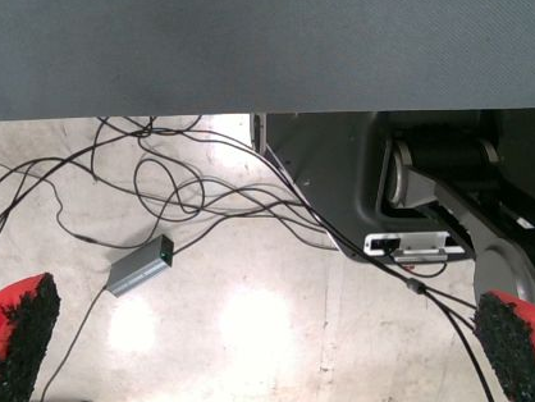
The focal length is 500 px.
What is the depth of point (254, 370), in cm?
181.6
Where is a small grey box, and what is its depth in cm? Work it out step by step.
Position in the image: (152, 259)
Endpoints: (106, 285), (173, 245)
Size in pixels = √((173 − 106)² + (285 − 245)²) = 78 px
Actual size ≈ 22.1 cm
Distance from the camera = focal length × actual size / size in pixels = 500 × 22.1 / 78 = 141.7 cm
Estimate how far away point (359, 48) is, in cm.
20.7
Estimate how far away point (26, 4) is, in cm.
19.5
